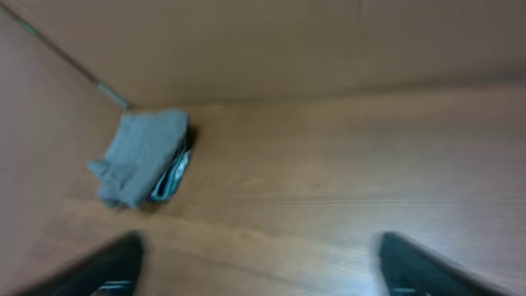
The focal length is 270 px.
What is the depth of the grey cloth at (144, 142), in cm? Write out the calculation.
Actual size: about 28.7 cm
Endpoints: (103, 200), (167, 111)
Size in pixels = sqrt((167 - 103)^2 + (200 - 111)^2) = 110 px
Distance = focal length * actual size / size in pixels = 270 * 28.7 / 110 = 70.4 cm
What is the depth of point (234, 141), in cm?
73.1
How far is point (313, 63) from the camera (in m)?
0.61
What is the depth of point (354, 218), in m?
0.50
